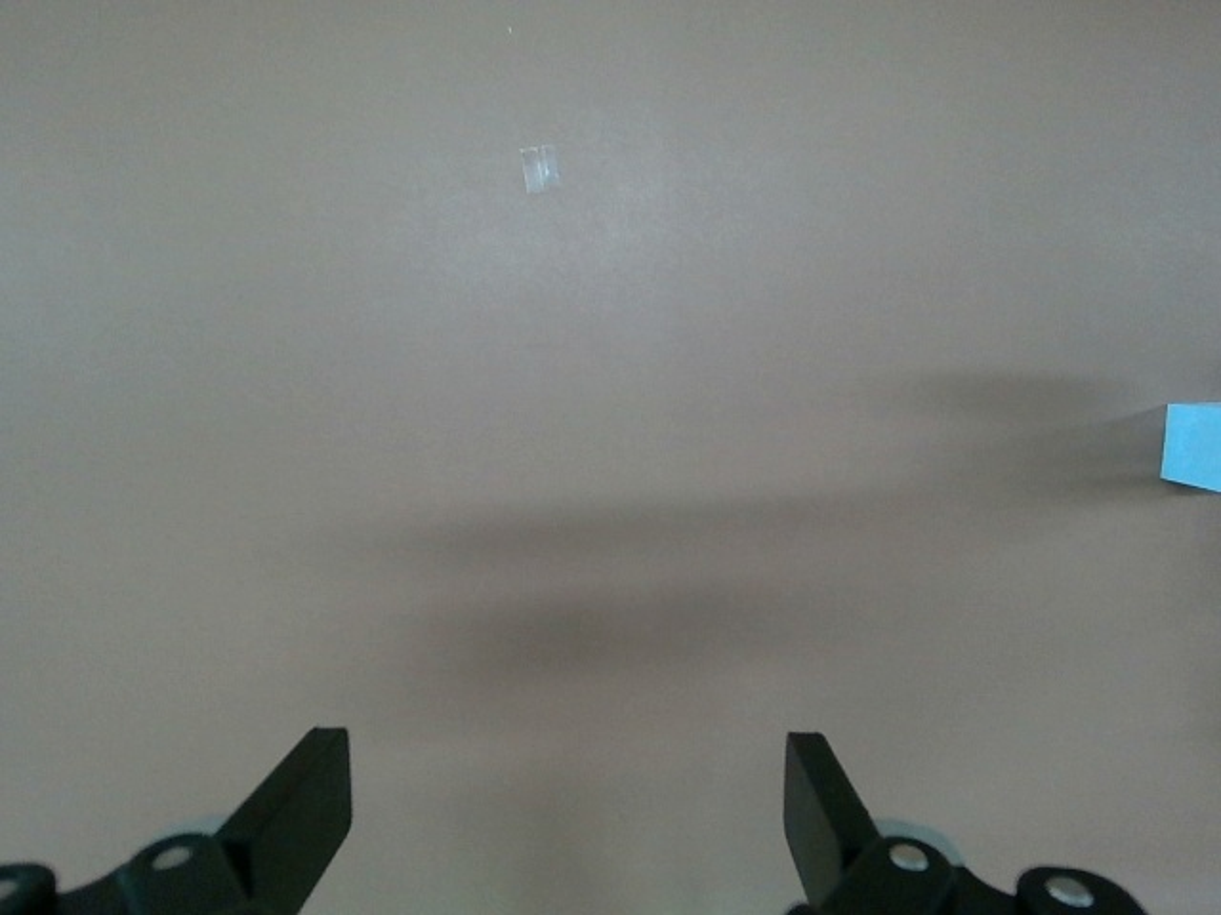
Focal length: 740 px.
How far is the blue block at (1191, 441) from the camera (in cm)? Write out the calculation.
Real span ≈ 5.9 cm
Edges: (1191, 405), (1191, 485)
Span in the image = 485 − 405 = 80 px
Depth = focal length × real span ÷ span in the image = 740 × 5.9 ÷ 80 = 54.6 cm
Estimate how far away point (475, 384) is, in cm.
53.4
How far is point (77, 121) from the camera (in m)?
0.50
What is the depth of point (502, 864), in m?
0.60
